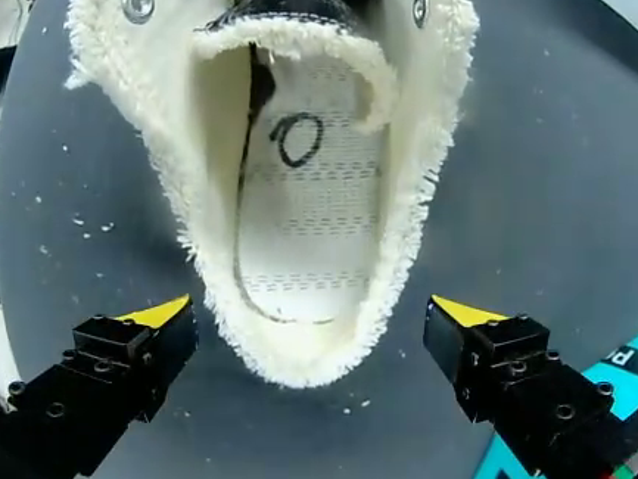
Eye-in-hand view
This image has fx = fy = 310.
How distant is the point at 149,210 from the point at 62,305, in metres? roughly 0.093 metres
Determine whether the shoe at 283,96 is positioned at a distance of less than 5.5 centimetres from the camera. no
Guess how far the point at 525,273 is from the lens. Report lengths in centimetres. Approximately 16.4 centimetres.
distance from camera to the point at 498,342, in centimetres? Maybe 6.8 centimetres.
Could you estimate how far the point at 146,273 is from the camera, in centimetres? Roughly 14.3 centimetres from the viewpoint.
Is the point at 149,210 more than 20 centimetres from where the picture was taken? no
